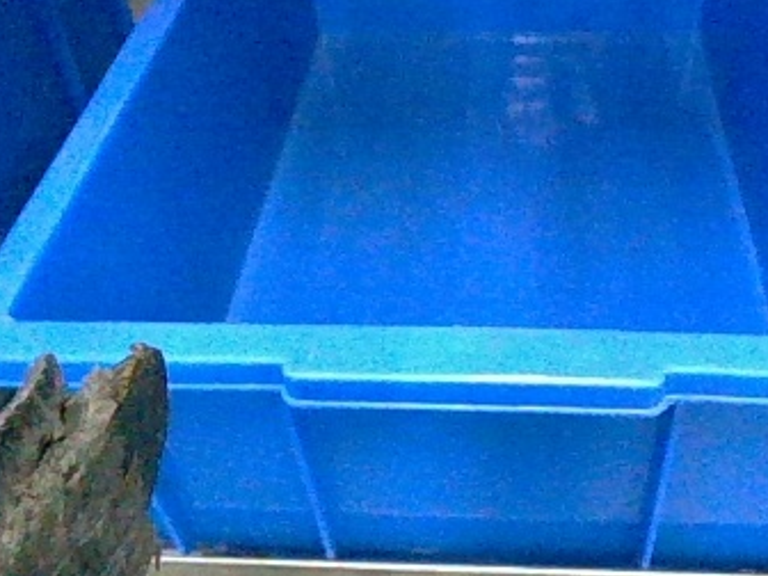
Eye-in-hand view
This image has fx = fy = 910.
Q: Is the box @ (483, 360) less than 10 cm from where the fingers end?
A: no
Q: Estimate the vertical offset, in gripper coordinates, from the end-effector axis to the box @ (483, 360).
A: 12.2 cm down
